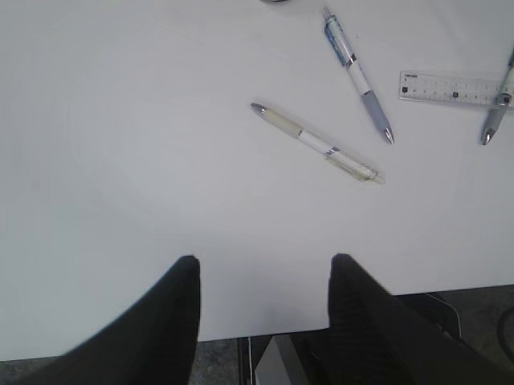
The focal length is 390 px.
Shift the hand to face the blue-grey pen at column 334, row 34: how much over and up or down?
7.0 centimetres to the right; 6.7 centimetres up
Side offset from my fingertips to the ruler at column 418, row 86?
15.6 centimetres to the right
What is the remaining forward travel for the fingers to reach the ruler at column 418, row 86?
30.3 centimetres
